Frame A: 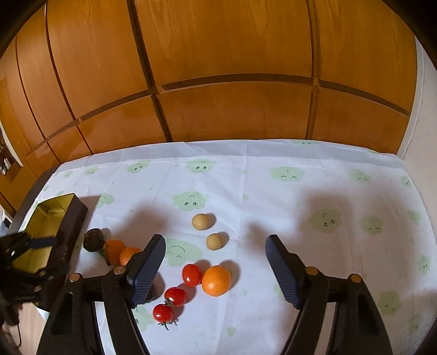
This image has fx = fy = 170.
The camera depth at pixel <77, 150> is 0.540 m.
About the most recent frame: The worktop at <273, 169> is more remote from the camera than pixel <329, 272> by 0.147 m.
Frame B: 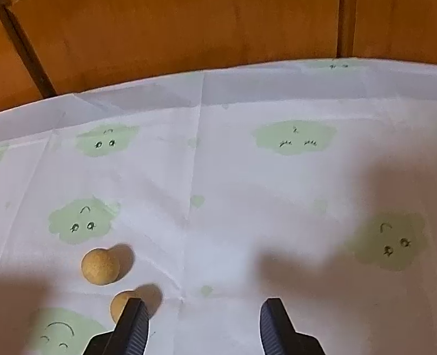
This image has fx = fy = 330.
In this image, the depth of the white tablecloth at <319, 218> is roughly 0.228 m.
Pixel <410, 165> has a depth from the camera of 0.248 m.
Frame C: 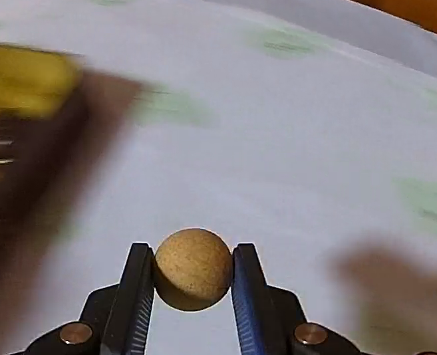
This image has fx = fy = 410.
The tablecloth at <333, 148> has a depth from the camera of 0.280 m.
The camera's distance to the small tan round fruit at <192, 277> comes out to 0.109 m.
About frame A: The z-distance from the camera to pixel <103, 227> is 0.277 m.
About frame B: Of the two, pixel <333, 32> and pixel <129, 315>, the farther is pixel <333, 32>.
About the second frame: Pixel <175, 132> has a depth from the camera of 0.304 m.
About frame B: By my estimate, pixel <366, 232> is 0.216 m from the camera.
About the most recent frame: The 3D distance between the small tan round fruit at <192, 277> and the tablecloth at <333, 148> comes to 0.198 m.
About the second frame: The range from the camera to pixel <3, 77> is 0.375 m.
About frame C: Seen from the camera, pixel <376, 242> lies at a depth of 0.240 m.
